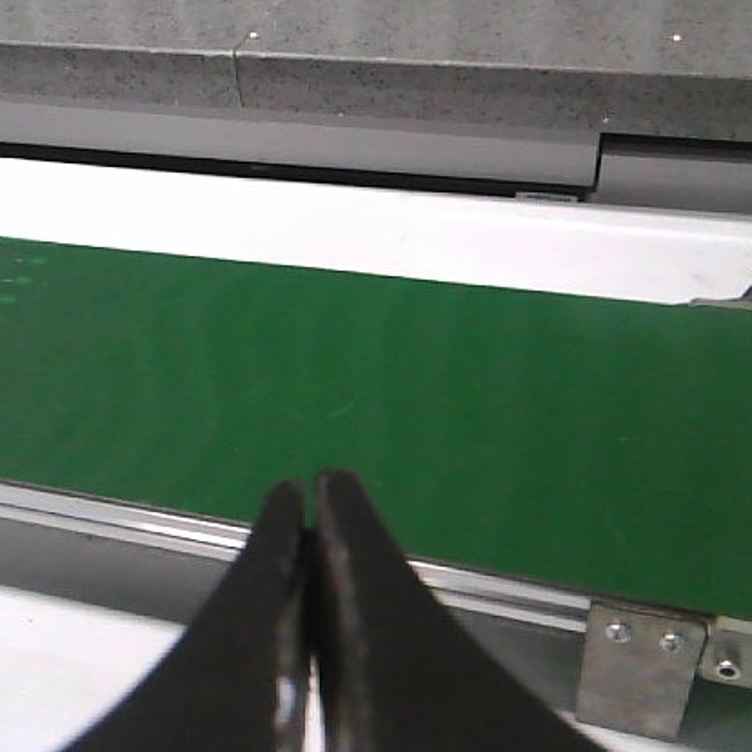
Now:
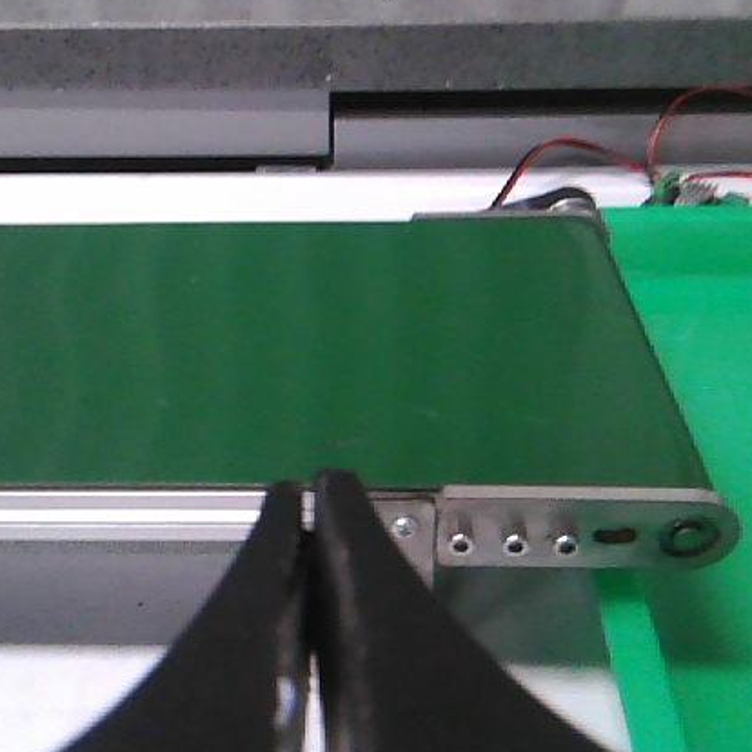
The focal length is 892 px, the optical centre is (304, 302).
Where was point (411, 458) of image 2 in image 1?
[684, 577]
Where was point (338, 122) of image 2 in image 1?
[606, 157]
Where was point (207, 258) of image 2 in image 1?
[485, 326]
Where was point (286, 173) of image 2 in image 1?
[545, 201]
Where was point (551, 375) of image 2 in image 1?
out of view
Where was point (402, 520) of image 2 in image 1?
[671, 636]
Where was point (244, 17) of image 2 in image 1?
[526, 56]
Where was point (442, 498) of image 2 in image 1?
[714, 627]
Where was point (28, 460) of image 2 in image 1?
hidden
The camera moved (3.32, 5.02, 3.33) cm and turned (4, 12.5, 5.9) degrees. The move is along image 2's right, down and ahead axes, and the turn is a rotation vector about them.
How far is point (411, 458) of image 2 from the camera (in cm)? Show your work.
In image 1: (684, 577)
Lens distortion: small
With the camera's turn undone = (684, 577) rotated by (-4, -12.5, -5.9) degrees = (504, 596)
Disparity in y = 596 - 458 = 138 px
Pixels from centre = 596 - 302 = 294 px
Depth = (focal length · move down - pixels from centre · move ahead) / disparity = (892 · 5.02 - 294 · 3.33) / 138 = (4477.84 - 979.02) / 138 = 3498.82 / 138 = 25.4 cm
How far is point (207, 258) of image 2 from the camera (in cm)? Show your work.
In image 1: (485, 326)
Lens distortion: small
With the camera's turn undone = (485, 326) rotated by (-4, -12.5, -5.9) degrees = (293, 379)
Disparity in y = 379 - 258 = 121 px
Pixels from centre = 379 - 302 = 77 px
Depth = (focal length · move down - pixels from centre · move ahead) / disparity = (892 · 5.02 - 77 · 3.33) / 121 = (4477.84 - 256.41) / 121 = 4221.43 / 121 = 34.9 cm
